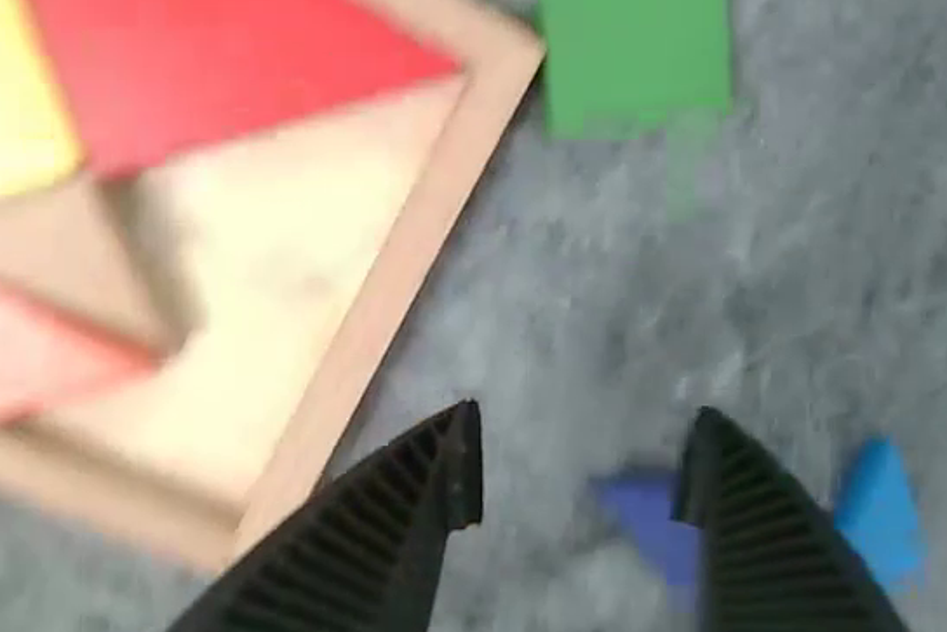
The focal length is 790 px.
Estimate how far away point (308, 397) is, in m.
0.160
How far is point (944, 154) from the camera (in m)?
0.174
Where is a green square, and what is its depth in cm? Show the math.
Pixel: (638, 26)
Opposite edges: (538, 26), (731, 22)
Span in the image = √((731 - 538)² + (26 - 22)²) = 193 px
Actual span ≈ 3.8 cm
Distance from the camera = focal length · actual span / span in the image = 790 · 3.8 / 193 = 15.6 cm
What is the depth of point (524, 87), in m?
0.148
